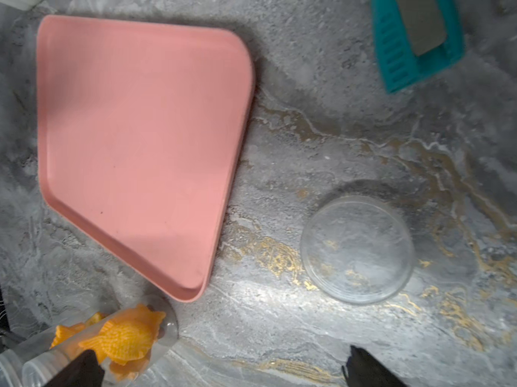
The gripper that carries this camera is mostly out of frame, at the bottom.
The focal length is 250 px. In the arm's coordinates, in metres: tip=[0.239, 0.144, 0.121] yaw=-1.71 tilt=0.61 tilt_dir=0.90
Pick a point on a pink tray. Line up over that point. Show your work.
Pink tray: at (145, 90)
Going straight down, the gripper lands at: (305, 270)
Error right in the picture ≈ -0.159 m
Error up in the picture ≈ 0.141 m
Picture right, in the arm's axes = (cos(yaw), sin(yaw)) = (cos(-1.71), sin(-1.71)) = (-0.139, -0.990)
Picture up, in the arm's axes = (-sin(yaw), cos(yaw)) = (0.990, -0.139)
Move = error right × picture right + error up × picture up = -0.159 × (-0.139, -0.990) + 0.141 × (0.990, -0.139) = (0.162, 0.138) m
Goal = tip + move = (0.239, 0.144) + (0.162, 0.138) = (0.401, 0.282) m
Distance to move = √(0.162² + 0.138²) = 0.213 m
Lined up already (within 0.02 m)? 0.213 ≥ 0.02, so no
